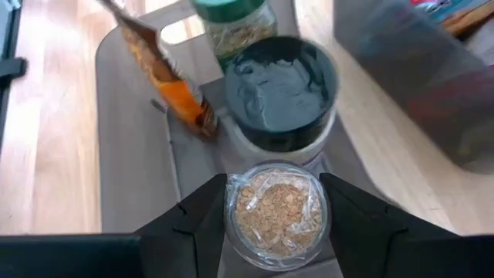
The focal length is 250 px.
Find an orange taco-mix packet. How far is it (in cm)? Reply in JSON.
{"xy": [167, 85], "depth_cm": 14.3}
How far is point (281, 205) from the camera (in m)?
0.086
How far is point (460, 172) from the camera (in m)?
0.175
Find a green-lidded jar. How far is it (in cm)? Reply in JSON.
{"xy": [231, 15], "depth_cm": 13.0}
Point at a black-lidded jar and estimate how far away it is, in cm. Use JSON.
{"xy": [282, 85], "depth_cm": 9.8}
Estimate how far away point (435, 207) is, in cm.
17.0
